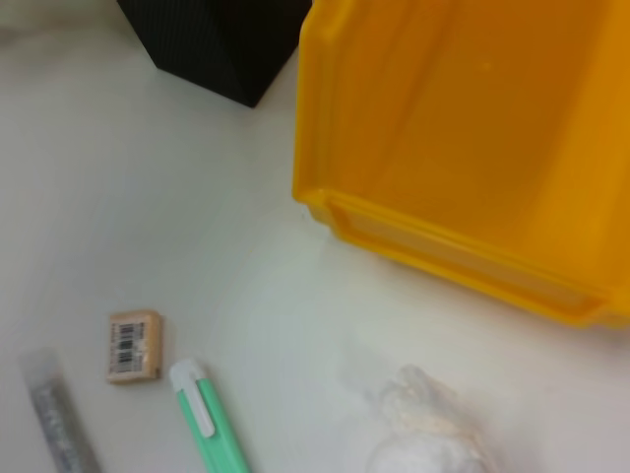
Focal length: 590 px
Give the depth of point <122, 417> relative to the camera. Use centimetres. Use a full sentence. In this image, the depth of point <122, 417> is roughly 27.9 centimeters.
How far are point <33, 263> and point <106, 454> from each other in centimetres? Use a full sentence. The distance separating point <33, 263> and point <106, 454> is roughly 11.2 centimeters.
Is point <492, 187> in excess of 62 centimeters from the lens? (yes/no) no
i need the depth for point <106, 454>
Use centimetres. Use a full sentence. From where the picture was taken, point <106, 454> is about 27.3 centimeters away.
